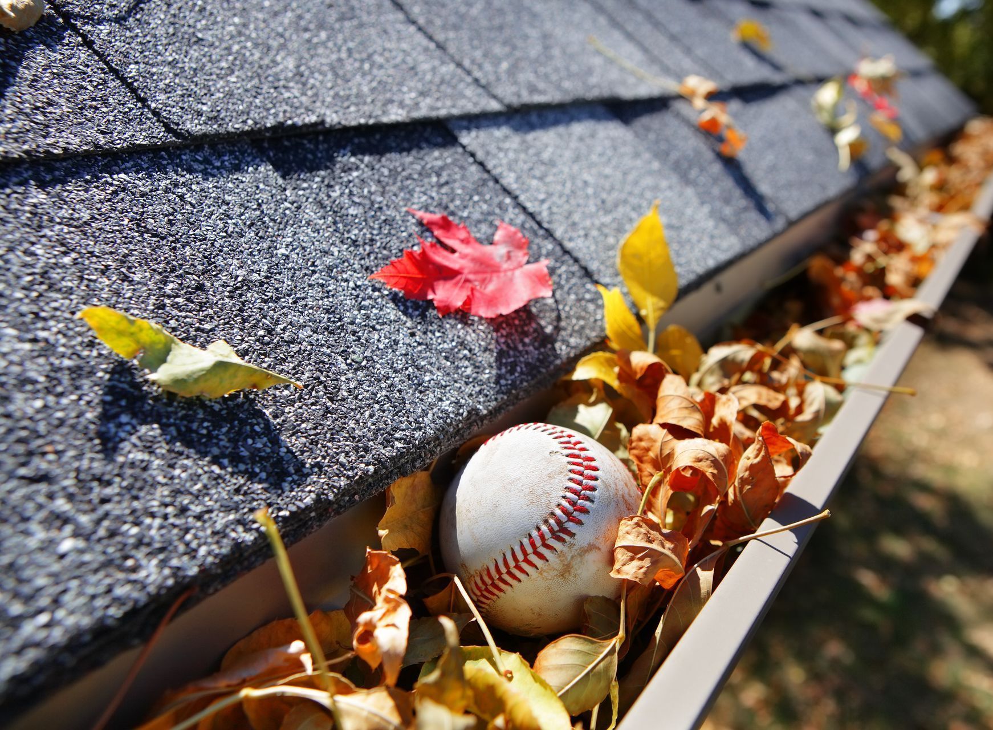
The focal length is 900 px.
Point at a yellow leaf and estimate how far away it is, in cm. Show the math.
Location: (179, 357)
Edges: (77, 315), (302, 386)
Size in pixels = sqrt((302 - 77)^2 + (386 - 315)^2) = 236 px
Real size: about 7.4 cm
Distance from the camera = focal length * real size / size in pixels = 900 * 7.4 / 236 = 28.2 cm
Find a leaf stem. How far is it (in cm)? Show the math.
Location: (294, 597)
Edges: (262, 507), (332, 702)
Size in pixels = sqrt((332 - 262)^2 + (702 - 507)^2) = 207 px
Real size: about 5.9 cm
Distance from the camera = focal length * real size / size in pixels = 900 * 5.9 / 207 = 25.7 cm
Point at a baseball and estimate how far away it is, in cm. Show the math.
Location: (536, 526)
Edges: (504, 629), (566, 429)
Size in pixels = sqrt((566 - 504)^2 + (629 - 429)^2) = 209 px
Real size: about 7.7 cm
Distance from the camera = focal length * real size / size in pixels = 900 * 7.7 / 209 = 33.2 cm
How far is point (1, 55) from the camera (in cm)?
32.5
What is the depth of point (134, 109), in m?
0.344
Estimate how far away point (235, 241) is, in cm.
33.5
